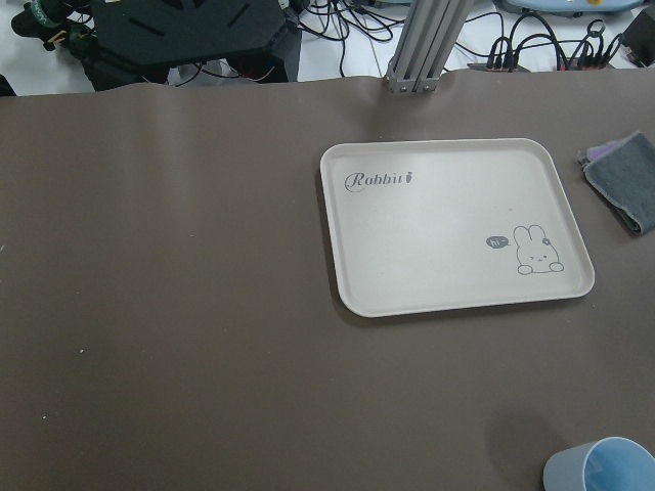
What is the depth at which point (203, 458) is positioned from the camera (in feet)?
1.42

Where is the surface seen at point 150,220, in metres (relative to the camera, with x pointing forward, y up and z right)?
(0.524, 0.031, -0.195)

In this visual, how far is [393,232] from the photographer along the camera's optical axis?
0.56 meters

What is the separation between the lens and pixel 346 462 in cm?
44.9

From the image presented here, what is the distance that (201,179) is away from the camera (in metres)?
0.55

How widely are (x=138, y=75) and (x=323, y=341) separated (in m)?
0.40

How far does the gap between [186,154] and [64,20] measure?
323mm

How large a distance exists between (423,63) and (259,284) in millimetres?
351

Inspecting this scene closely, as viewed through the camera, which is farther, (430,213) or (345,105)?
(345,105)

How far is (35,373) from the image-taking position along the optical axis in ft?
1.46

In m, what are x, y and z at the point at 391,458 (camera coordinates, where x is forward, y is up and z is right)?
(0.455, -0.201, 0.061)

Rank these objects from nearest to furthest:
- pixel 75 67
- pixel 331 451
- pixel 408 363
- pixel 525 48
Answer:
pixel 331 451, pixel 408 363, pixel 75 67, pixel 525 48

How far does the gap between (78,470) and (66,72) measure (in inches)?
22.78

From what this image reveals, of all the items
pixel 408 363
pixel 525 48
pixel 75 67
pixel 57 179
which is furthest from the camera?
pixel 525 48

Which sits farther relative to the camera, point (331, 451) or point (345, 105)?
point (345, 105)

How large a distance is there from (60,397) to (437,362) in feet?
1.21

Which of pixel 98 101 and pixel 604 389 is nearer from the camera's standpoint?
pixel 604 389

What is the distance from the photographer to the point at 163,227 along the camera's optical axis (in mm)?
522

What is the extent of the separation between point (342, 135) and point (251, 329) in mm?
274

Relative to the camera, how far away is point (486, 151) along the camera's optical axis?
624 millimetres

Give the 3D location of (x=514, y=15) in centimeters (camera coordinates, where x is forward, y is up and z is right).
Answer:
(89.7, 44.0, 35.2)

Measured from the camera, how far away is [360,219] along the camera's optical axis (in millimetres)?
558

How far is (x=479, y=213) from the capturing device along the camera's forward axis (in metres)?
0.58
